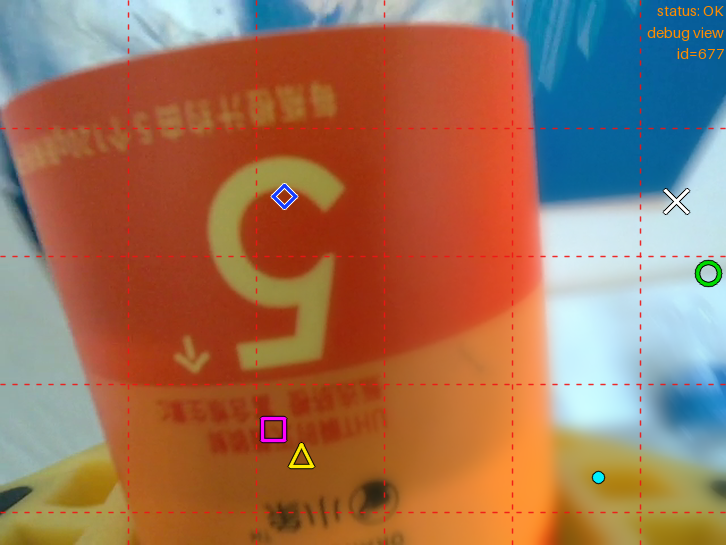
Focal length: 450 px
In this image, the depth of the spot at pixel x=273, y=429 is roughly 47 millimeters.
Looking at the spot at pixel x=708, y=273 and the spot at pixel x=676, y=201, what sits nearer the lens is the spot at pixel x=676, y=201.
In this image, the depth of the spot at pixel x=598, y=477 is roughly 65 millimeters.
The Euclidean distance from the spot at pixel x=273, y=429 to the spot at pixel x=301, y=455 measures 4 millimeters.
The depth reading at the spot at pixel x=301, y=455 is 47 millimeters.
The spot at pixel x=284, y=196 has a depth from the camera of 44 millimeters.
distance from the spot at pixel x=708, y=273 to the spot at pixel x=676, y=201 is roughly 157 millimeters
